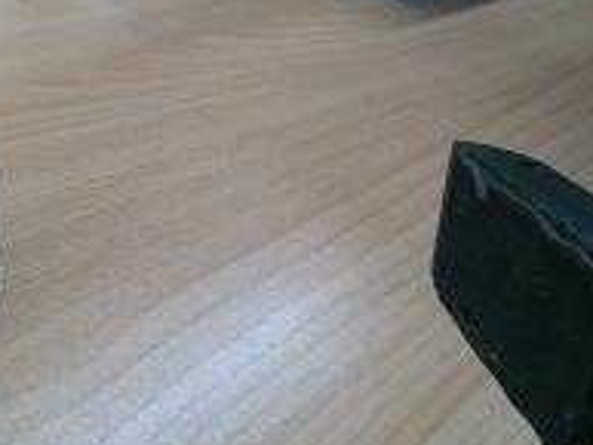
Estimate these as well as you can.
From the camera's viewpoint, the closer of the pale wood-grain tabletop seen at (x=170, y=102) and pixel (x=502, y=72) is the pale wood-grain tabletop seen at (x=170, y=102).
Looking at pixel (x=158, y=75) and pixel (x=471, y=443), the camera sits closer to pixel (x=471, y=443).
The 3D distance between pixel (x=502, y=72) and the pale wood-grain tabletop seen at (x=170, y=102) comes to 17.8 cm.
The estimated depth of pixel (x=308, y=105) from the camera is 28.3 cm.
Measured from the camera, pixel (x=342, y=342) is 20.9 cm away.
Given pixel (x=382, y=142) and pixel (x=410, y=332), the farther one from the lens is pixel (x=382, y=142).
The actual distance between pixel (x=382, y=142) and pixel (x=308, y=105) is close to 3.4 cm.
Measured in 3D, the distance from pixel (x=342, y=342) to pixel (x=471, y=443) is 4.4 cm.
